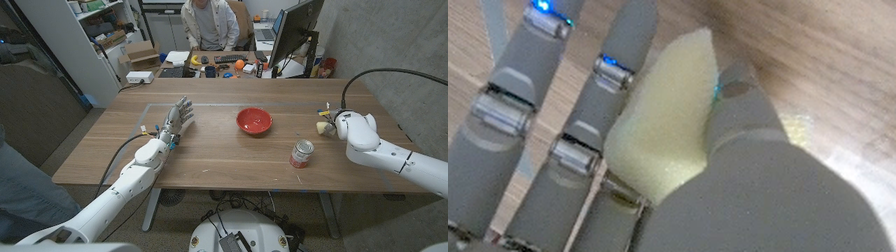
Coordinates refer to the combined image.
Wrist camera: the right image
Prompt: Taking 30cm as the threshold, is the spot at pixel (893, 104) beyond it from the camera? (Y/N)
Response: N

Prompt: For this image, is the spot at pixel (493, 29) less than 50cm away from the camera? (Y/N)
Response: Y

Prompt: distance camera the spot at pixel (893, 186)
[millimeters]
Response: about 168mm

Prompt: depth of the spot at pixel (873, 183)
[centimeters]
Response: about 17.1cm

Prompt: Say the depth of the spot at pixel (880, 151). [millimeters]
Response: about 160mm

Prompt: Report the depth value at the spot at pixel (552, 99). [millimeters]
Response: about 252mm

